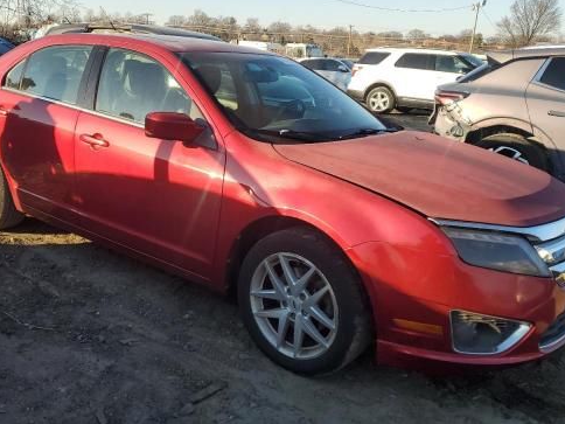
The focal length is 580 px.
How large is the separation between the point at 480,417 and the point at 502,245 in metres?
0.80

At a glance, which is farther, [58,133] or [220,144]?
[58,133]

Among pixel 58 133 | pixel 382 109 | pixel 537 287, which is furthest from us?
pixel 382 109

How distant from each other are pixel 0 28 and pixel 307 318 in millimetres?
21881

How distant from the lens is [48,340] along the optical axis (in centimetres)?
306

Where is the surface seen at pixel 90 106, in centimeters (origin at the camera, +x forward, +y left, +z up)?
(367, 123, 68)

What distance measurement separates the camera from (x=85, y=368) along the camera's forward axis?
9.31 feet

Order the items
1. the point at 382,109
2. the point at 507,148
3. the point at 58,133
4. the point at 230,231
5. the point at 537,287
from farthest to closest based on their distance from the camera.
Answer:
the point at 382,109 → the point at 507,148 → the point at 58,133 → the point at 230,231 → the point at 537,287

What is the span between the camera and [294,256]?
2.80 metres

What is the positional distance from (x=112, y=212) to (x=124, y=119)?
22.6 inches

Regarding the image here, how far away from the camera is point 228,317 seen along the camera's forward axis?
11.3 ft

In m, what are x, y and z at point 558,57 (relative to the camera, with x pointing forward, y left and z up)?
(6.01, -2.81, 1.57)

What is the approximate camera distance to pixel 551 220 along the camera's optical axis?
2768mm

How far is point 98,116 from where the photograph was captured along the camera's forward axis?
142 inches

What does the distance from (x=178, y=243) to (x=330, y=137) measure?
1069mm

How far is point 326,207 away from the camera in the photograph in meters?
2.69

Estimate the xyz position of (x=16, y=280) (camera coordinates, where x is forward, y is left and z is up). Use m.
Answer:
(3.72, 1.73, -0.45)

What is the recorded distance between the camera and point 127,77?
360 centimetres

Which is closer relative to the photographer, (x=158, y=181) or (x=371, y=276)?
(x=371, y=276)

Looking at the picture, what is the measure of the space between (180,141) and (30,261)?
1654 millimetres

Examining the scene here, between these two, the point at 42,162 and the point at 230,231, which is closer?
the point at 230,231

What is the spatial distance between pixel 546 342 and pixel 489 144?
386 cm

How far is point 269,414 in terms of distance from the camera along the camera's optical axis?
2.61 metres
